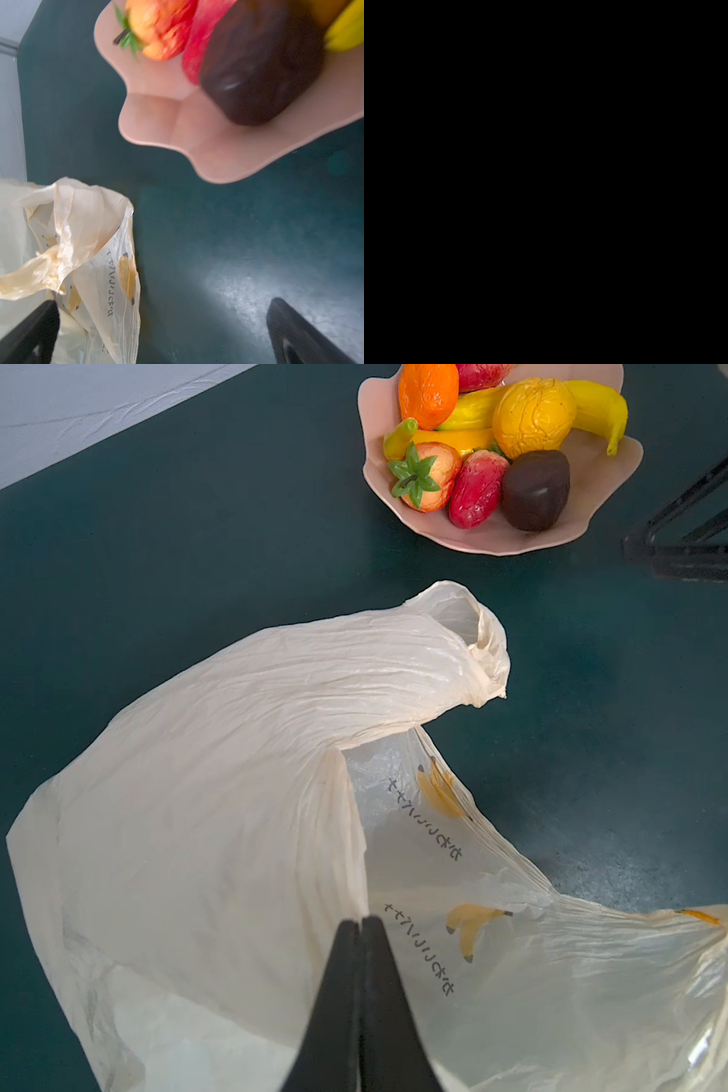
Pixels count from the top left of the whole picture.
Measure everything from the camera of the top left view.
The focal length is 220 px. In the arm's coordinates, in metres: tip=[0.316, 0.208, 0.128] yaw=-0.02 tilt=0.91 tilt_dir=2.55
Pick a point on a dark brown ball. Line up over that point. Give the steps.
Dark brown ball: pixel (258, 67)
Spot straight below the gripper: (262, 253)
Error right in the picture: about 0.024 m
Error up in the picture: about 0.104 m
Picture right, in the arm's axes = (cos(yaw), sin(yaw)) = (cos(-0.02), sin(-0.02)) = (1.000, -0.020)
Picture up, in the arm's axes = (-sin(yaw), cos(yaw)) = (0.020, 1.000)
Move = error right * picture right + error up * picture up = 0.024 * (1.000, -0.020) + 0.104 * (0.020, 1.000) = (0.026, 0.104) m
New position = tip + move = (0.316, 0.208) + (0.026, 0.104) = (0.342, 0.312) m
Length of the move = sqrt(0.026^2 + 0.104^2) = 0.107 m
Lined up before the move (within 0.02 m)? 0.107 >= 0.02, so no
